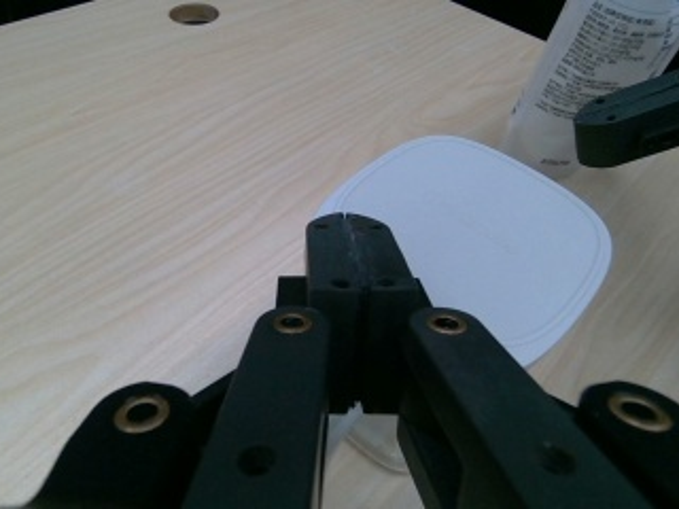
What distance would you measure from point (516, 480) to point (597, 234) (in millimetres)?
93

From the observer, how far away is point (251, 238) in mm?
276

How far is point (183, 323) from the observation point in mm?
235

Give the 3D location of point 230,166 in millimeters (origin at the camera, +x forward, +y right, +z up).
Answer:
(313, -76, 61)

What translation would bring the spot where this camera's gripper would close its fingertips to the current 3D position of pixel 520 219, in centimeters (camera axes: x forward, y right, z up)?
(1.3, 4.6, 1.7)

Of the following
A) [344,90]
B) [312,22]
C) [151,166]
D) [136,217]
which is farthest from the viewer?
[312,22]

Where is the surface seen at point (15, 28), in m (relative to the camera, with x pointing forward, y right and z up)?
(0.402, -0.296, 0.207)

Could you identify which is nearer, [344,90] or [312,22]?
[344,90]

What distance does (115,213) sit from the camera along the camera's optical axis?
277 mm

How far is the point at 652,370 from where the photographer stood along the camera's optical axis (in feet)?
0.821

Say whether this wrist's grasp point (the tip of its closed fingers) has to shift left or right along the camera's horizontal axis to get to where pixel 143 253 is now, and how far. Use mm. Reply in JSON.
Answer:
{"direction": "left", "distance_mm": 117}

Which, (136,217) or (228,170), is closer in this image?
(136,217)

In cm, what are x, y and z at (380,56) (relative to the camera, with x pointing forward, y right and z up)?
(43.0, 3.8, 18.4)

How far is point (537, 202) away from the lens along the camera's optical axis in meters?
0.133

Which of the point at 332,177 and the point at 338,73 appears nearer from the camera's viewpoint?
the point at 332,177

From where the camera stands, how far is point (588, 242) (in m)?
0.120

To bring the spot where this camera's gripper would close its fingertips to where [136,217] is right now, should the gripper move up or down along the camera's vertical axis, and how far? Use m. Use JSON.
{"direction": "up", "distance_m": 0.030}

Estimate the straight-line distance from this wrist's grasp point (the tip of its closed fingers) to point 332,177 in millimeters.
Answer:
213

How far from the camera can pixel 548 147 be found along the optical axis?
0.310 m

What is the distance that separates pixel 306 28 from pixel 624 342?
381 millimetres

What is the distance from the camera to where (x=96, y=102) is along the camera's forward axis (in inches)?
13.54

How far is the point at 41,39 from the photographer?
0.394 metres

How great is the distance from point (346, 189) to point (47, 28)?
0.428 meters

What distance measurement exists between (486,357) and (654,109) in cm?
15.3

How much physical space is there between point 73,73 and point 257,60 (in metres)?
0.154

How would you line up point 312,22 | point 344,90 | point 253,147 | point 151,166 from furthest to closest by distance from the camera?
point 312,22, point 344,90, point 253,147, point 151,166

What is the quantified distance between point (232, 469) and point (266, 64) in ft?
1.329
